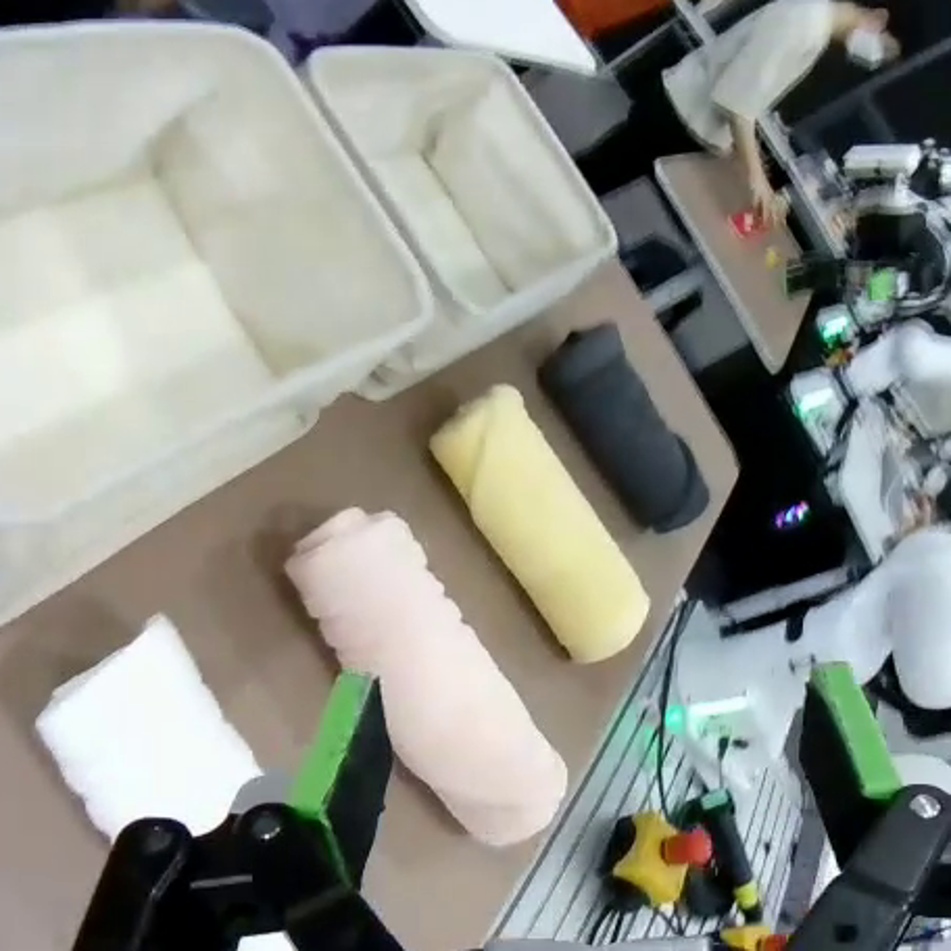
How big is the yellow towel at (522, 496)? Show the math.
Actual span ≈ 21.1 cm
Endpoints: (464, 406), (620, 648)
Span in pixels = √((620 − 464)² + (648 − 406)²) = 288 px
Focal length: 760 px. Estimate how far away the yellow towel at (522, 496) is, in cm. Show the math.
Depth = focal length × actual span ÷ span in pixels = 760 × 21.1 ÷ 288 = 55.7 cm
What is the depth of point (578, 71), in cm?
127.8
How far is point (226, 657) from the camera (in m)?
0.36
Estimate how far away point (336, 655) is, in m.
0.41
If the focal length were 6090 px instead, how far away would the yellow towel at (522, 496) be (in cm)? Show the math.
Depth = focal length × actual span ÷ span in pixels = 6090 × 21.1 ÷ 288 = 446.2 cm
